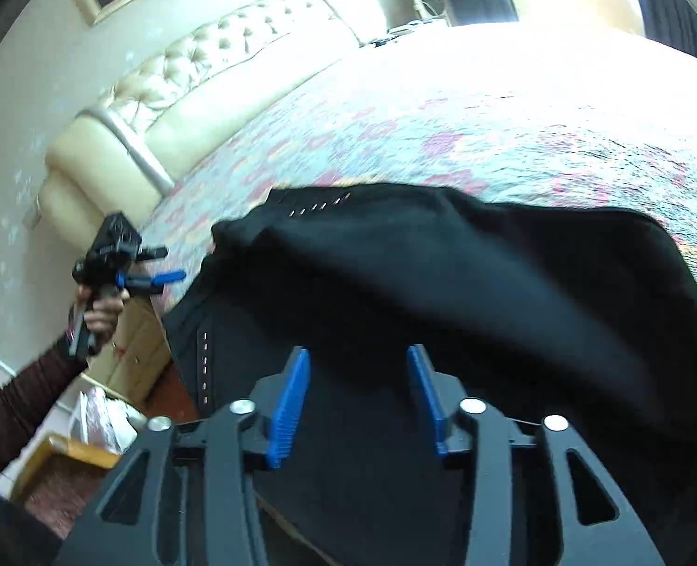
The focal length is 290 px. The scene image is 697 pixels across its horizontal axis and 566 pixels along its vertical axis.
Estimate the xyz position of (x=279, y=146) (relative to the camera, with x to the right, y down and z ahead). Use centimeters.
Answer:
(-17.7, -34.4, 65.3)

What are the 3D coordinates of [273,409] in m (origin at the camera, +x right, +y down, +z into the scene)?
(-0.023, 0.039, 0.081)

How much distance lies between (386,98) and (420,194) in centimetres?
42.9

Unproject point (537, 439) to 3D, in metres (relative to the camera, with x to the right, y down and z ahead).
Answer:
(0.055, 0.046, 0.062)

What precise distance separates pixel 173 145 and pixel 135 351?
0.860 metres

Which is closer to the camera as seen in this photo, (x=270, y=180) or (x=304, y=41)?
(x=270, y=180)

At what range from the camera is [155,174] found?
2.755 feet

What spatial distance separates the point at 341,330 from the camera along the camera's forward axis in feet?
0.790

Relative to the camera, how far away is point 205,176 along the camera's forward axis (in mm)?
818

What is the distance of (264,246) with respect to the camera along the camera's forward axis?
0.286 m

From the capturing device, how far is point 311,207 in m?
0.358

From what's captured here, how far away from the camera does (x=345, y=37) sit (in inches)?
45.13

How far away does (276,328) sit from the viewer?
27.6cm

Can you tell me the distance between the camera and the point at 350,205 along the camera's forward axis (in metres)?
0.316

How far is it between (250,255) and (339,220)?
12.7cm

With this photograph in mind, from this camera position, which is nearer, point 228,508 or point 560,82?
point 228,508

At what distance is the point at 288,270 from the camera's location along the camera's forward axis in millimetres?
299

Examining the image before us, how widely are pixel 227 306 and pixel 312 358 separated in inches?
6.06

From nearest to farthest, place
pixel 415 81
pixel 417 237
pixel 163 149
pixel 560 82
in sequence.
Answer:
pixel 417 237, pixel 560 82, pixel 415 81, pixel 163 149

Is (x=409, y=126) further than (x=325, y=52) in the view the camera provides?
No

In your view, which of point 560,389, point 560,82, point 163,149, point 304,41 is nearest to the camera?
point 560,389

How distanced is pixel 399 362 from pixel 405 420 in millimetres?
44

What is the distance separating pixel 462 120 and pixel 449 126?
26mm
